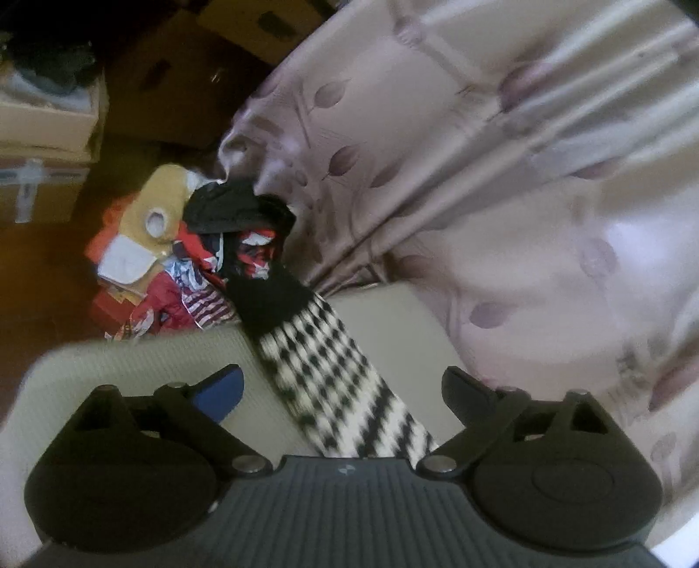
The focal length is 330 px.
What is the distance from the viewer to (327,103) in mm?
557

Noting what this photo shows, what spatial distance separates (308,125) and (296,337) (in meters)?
0.506

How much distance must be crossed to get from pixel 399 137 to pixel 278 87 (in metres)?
0.250

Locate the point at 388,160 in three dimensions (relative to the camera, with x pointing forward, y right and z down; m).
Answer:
(0.514, 0.074, -0.216)

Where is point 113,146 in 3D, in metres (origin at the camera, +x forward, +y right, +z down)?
(0.466, -0.446, -0.277)

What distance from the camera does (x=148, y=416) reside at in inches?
2.96

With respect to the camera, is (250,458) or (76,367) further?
(76,367)

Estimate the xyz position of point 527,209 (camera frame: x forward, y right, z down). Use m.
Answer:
(0.442, 0.290, -0.125)

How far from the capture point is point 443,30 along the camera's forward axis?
0.463 m

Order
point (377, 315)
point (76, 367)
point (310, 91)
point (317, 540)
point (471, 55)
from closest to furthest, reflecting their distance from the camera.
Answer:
point (317, 540)
point (76, 367)
point (377, 315)
point (471, 55)
point (310, 91)

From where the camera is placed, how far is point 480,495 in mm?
48

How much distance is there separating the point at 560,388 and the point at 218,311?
0.667 m

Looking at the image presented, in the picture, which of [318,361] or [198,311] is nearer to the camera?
[318,361]

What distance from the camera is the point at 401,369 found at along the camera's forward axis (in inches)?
13.37

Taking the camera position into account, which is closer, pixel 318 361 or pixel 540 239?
pixel 318 361

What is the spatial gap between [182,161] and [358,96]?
381 mm

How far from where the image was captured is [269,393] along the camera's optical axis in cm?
18.4

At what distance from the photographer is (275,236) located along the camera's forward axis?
0.629 metres

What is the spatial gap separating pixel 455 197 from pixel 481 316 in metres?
0.221

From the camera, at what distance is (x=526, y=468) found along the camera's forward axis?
0.053m

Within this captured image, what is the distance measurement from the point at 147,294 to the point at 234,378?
1.683ft

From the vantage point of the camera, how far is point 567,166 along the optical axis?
0.384m

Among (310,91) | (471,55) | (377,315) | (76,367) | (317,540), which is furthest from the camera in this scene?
(310,91)
